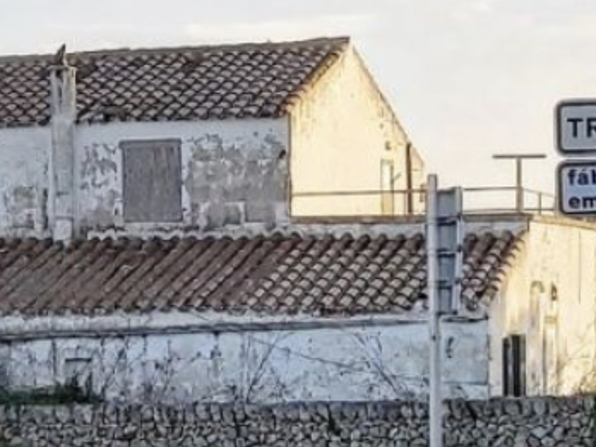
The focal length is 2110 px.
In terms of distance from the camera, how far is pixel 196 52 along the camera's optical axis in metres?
41.8

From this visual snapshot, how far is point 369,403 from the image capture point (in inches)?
1227

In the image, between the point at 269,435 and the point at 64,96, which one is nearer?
the point at 269,435

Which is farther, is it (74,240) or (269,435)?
(74,240)

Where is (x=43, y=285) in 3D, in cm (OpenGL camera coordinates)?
(-439, -107, -3634)

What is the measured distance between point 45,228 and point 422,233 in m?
7.69

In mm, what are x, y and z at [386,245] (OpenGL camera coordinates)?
(1482, -373, -35821)

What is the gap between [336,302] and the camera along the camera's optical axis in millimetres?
33827

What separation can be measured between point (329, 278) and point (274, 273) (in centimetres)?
102

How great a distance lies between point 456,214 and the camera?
943 inches

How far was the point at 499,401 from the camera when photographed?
30.6 metres

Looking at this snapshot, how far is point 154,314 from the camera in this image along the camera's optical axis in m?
34.4

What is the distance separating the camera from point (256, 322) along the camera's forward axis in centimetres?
3386

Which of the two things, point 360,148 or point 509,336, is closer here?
point 509,336

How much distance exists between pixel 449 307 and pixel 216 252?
13.3m

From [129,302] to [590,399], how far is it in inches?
332

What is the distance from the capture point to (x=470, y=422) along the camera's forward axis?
100 feet

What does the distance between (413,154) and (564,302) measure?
363 inches

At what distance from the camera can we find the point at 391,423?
101 ft

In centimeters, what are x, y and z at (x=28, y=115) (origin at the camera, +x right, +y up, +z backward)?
(-512, 204, -3987)

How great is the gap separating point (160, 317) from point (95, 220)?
5.14 m
